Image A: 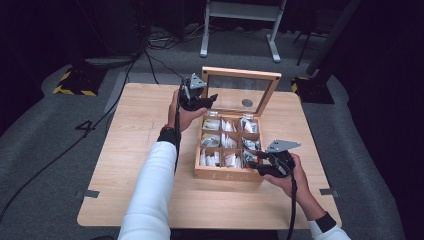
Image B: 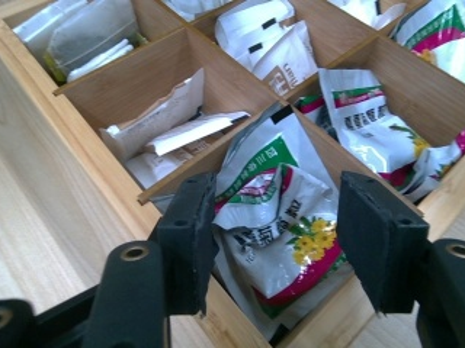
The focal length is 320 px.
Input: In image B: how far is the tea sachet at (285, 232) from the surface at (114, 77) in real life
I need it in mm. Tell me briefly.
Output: Best guess: 109 millimetres.
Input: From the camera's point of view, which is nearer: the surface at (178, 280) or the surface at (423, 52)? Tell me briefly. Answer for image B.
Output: The surface at (178, 280), I think.
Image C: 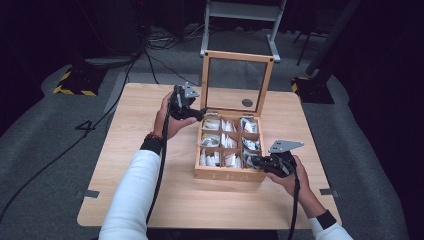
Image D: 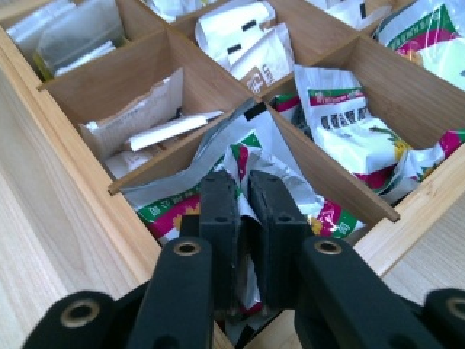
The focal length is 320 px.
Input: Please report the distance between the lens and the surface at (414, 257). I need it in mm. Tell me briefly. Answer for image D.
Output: Approximately 180 millimetres.
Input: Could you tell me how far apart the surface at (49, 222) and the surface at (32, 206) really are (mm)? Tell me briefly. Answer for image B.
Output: Roughly 17 millimetres.
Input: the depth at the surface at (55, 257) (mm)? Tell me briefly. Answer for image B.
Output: It's 184 millimetres away.
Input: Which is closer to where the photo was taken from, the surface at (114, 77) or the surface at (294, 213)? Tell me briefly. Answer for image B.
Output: The surface at (294, 213) is closest.
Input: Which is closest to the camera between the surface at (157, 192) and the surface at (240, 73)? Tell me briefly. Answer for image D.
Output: The surface at (157, 192) is closer to the camera.
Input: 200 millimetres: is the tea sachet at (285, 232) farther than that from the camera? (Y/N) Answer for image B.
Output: N
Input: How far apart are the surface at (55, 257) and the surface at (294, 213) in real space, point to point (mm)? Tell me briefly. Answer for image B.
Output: Roughly 142 millimetres in a straight line.
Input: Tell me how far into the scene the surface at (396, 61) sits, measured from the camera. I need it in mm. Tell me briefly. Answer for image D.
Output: Its depth is about 153 millimetres.
